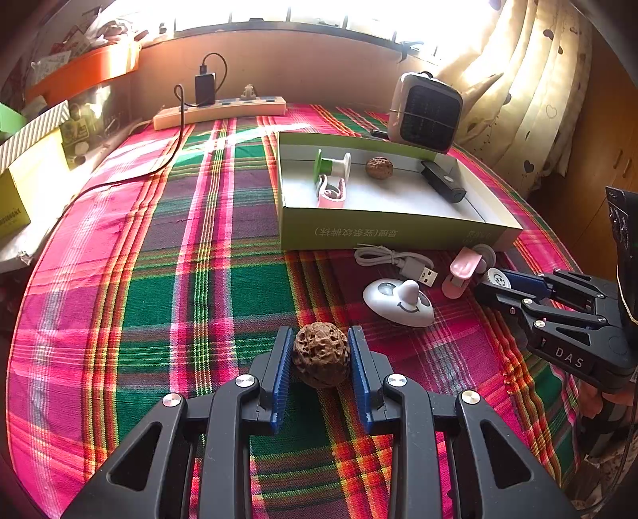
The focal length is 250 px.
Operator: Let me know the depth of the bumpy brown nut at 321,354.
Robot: 4.0 inches
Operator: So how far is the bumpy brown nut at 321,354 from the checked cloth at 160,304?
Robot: 4.1 inches
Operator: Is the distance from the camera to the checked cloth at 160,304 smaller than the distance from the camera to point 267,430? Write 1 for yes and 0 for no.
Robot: 0
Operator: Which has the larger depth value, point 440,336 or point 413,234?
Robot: point 413,234
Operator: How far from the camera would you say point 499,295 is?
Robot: 5.6 inches
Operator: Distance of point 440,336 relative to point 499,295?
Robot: 2.2 inches
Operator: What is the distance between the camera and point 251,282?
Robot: 5.9 inches
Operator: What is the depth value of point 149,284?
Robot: 5.3 inches
